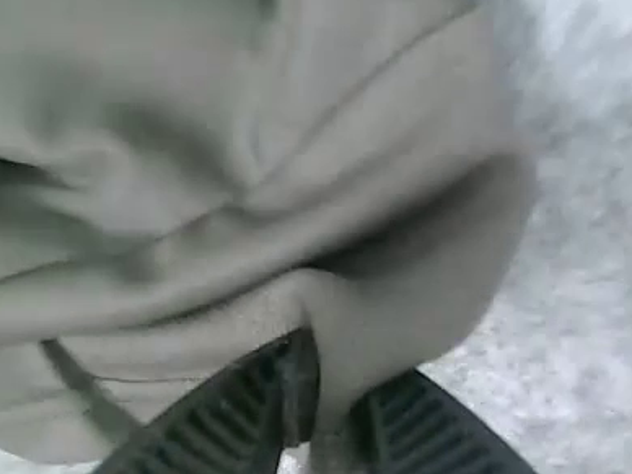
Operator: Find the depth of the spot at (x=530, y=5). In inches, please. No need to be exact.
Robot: 5 in.
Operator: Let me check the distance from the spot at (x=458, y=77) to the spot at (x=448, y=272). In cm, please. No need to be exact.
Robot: 4 cm.
